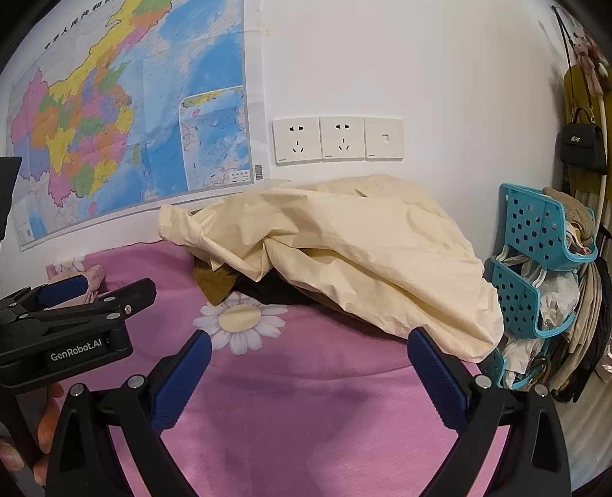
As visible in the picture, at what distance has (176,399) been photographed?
0.066 metres

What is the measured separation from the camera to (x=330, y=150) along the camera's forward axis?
0.434 meters

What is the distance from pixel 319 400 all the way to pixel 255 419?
0.221 feet

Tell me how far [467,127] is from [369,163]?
0.282 meters

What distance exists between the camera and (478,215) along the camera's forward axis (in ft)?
1.698

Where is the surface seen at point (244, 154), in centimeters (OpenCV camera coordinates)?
(-11.4, -17.7, 42.4)

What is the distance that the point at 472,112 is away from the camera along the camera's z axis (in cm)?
41.4

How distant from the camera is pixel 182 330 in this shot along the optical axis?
312 mm

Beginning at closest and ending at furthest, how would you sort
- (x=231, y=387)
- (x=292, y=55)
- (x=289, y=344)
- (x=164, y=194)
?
(x=231, y=387) < (x=289, y=344) < (x=292, y=55) < (x=164, y=194)

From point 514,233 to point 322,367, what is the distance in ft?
2.027

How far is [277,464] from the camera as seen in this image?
147mm

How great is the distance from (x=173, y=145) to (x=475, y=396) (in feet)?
1.741

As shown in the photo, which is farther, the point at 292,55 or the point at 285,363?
the point at 292,55

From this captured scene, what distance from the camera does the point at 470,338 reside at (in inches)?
8.91

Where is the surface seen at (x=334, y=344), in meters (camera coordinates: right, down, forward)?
(0.035, 0.117, 0.280)

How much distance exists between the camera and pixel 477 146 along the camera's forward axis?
1.469 ft

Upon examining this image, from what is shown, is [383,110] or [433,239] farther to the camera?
[383,110]

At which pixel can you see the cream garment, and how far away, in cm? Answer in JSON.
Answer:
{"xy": [346, 252], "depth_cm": 26.1}

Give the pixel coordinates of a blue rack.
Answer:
[543,244]
